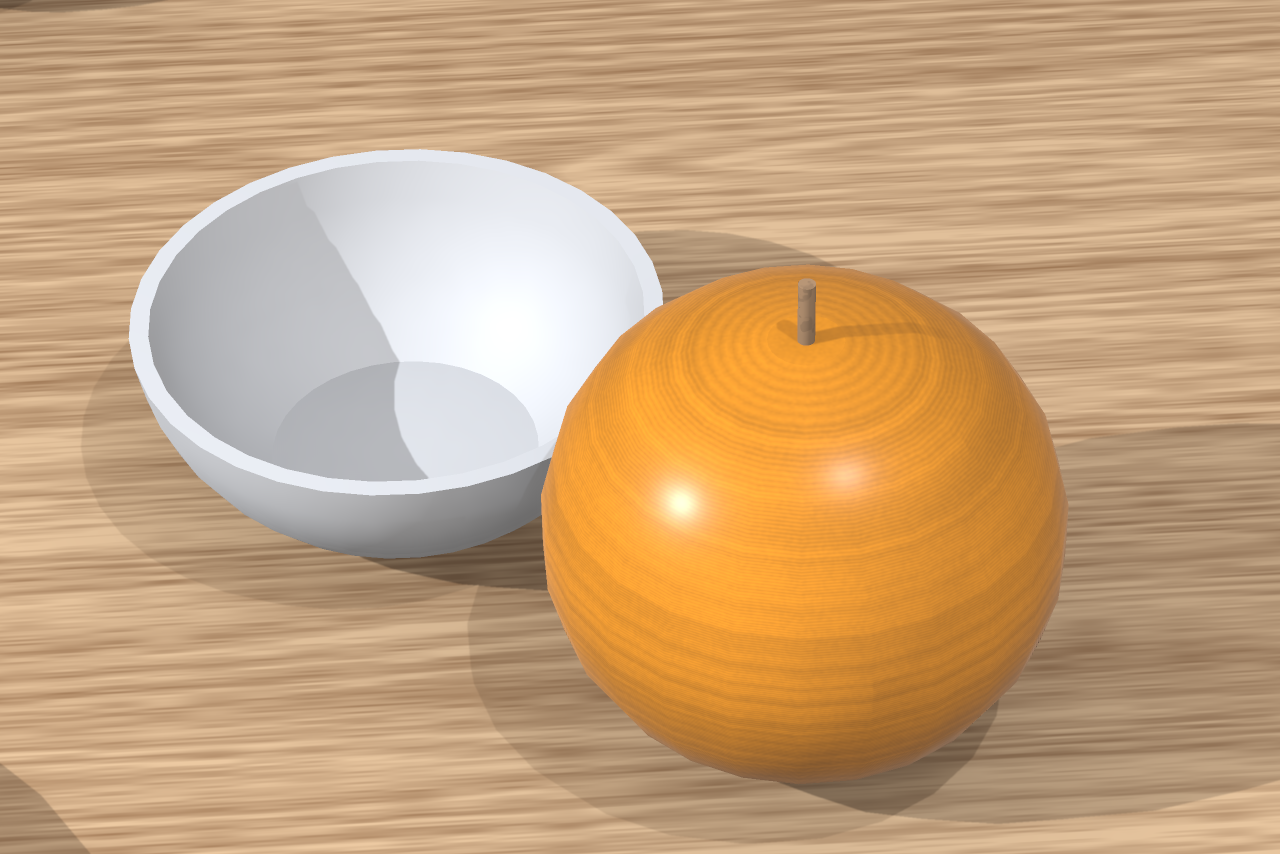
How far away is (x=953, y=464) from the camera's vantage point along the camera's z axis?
622 millimetres

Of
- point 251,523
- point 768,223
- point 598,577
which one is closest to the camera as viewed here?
point 598,577

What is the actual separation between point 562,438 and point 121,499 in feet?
0.322

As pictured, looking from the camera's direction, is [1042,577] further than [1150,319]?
No

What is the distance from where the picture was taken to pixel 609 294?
2.335ft

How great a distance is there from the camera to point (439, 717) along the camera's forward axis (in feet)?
2.210

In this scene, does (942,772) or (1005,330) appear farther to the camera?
(1005,330)

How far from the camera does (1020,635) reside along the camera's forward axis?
2.085ft

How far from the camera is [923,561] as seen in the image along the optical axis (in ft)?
2.028

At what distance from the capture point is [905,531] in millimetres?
617

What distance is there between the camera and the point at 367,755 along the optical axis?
26.30 inches

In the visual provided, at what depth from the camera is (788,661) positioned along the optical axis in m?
0.620

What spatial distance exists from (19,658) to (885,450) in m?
0.148

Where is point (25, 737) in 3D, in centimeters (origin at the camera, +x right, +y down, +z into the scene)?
(-9.2, 4.6, 67.2)

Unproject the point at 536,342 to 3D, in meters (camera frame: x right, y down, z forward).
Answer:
(-0.017, -0.014, 0.723)

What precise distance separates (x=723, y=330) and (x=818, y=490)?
31 millimetres

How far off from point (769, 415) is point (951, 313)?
4.1 centimetres
